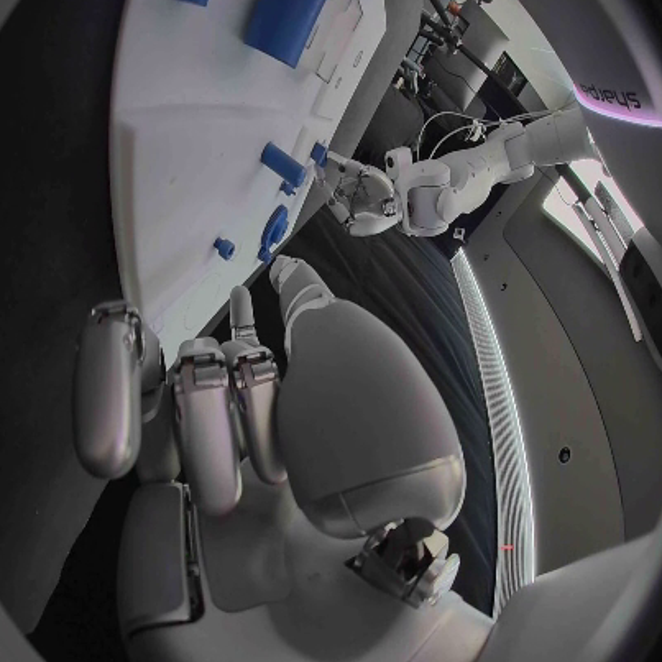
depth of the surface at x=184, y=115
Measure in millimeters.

Somewhere near 68 millimeters.

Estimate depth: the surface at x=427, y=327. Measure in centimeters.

I'd estimate 140.5 centimeters.

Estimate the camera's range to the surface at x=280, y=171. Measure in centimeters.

Looks like 15.2 centimeters.

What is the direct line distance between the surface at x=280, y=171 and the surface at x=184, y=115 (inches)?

~3.6 inches

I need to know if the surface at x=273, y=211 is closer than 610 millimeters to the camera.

yes

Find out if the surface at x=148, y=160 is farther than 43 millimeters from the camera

yes

